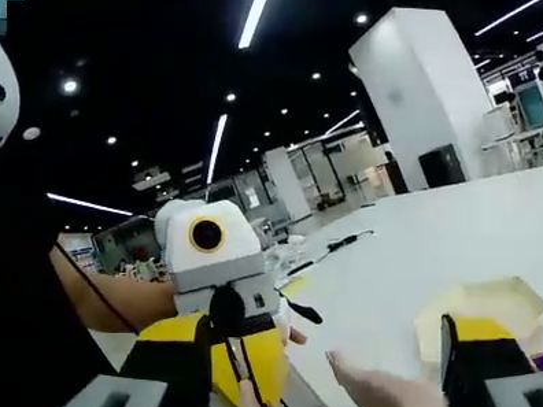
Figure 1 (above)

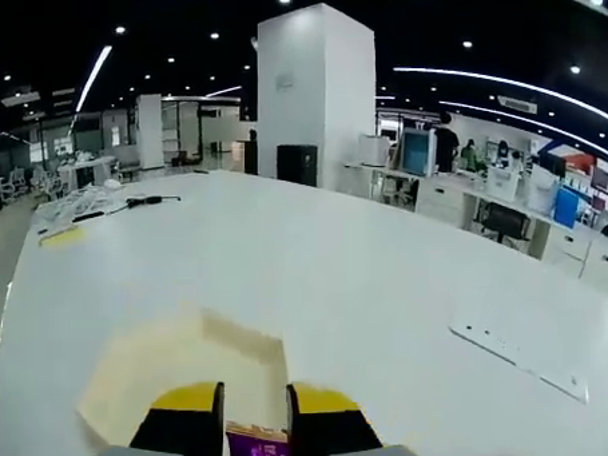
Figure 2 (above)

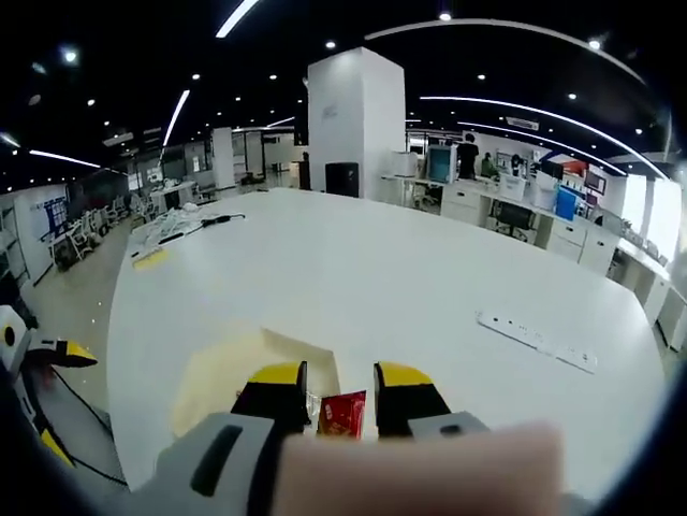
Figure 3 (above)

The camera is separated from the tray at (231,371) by 0.25 m.
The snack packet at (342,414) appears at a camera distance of 0.11 m.
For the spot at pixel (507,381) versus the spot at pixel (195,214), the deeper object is the spot at pixel (195,214).
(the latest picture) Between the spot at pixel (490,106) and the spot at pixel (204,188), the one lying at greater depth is the spot at pixel (204,188).
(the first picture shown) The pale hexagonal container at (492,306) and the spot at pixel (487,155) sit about 3.02 m from each other.
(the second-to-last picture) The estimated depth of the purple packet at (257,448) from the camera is 0.11 m.
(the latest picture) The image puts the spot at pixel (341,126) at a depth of 2.56 m.
